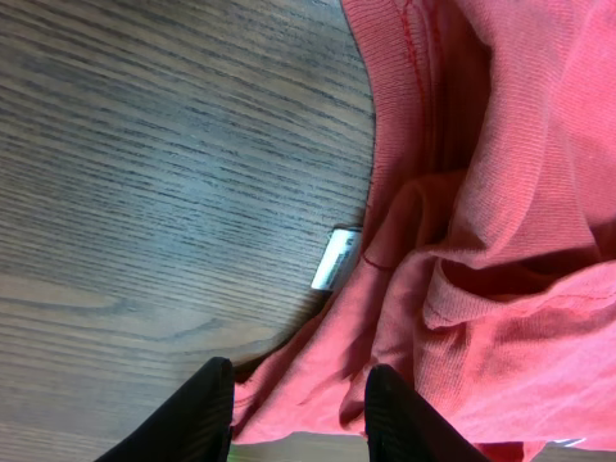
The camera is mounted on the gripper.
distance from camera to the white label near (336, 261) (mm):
162
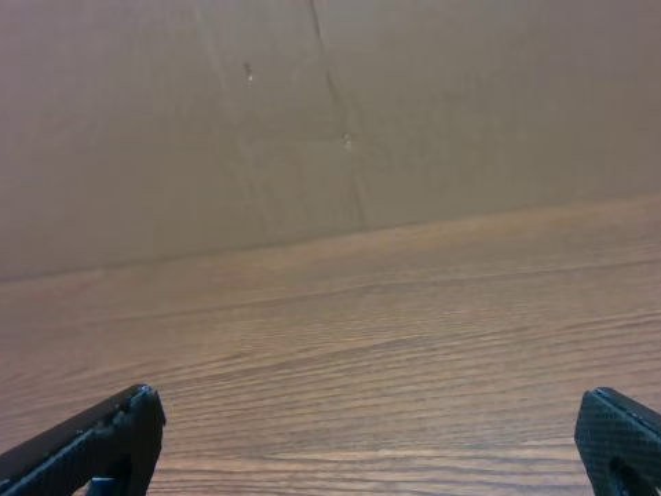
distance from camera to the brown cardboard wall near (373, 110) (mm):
566
